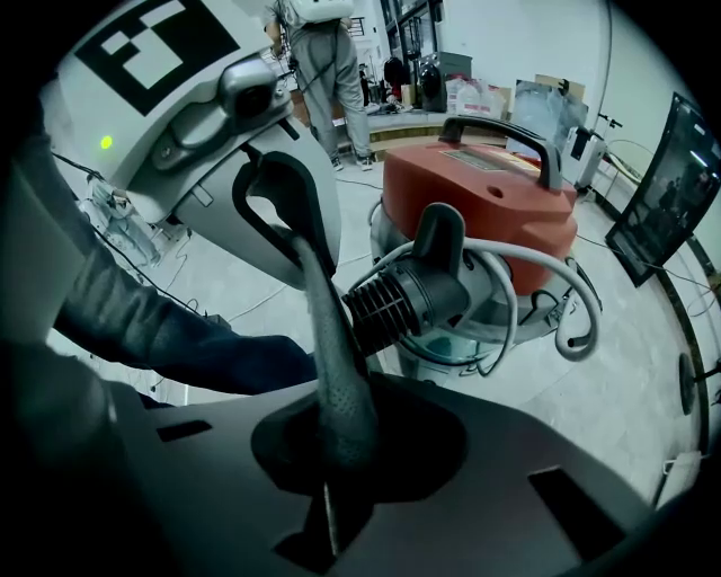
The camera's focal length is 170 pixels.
Pixel 488,259 and pixel 207,256: how much farther off is the second one? Use a full sentence.
The additional distance from the camera to pixel 207,256, beyond pixel 488,259, is 34.8 inches.
Which is the more distant of pixel 501,219 and pixel 257,191? Use a full sentence.
Ranking pixel 501,219 and pixel 257,191 by depth, the farther comes out as pixel 257,191.
At what distance from the camera does pixel 416,245 appear? Use a full sentence.
From where the picture was taken, pixel 416,245 is about 4.6 inches away.
how about pixel 515,275, is it farther than 8 inches from the camera
Reply YES or NO.
NO
How far does the camera sit from pixel 238,253? Use a full sentence.
The distance from the camera to pixel 238,253 is 4.0 inches.
Based on this photo, what's the distance between pixel 501,219 and pixel 416,245? Use a full sentence.
Pixel 501,219 and pixel 416,245 sit about 2.4 inches from each other.
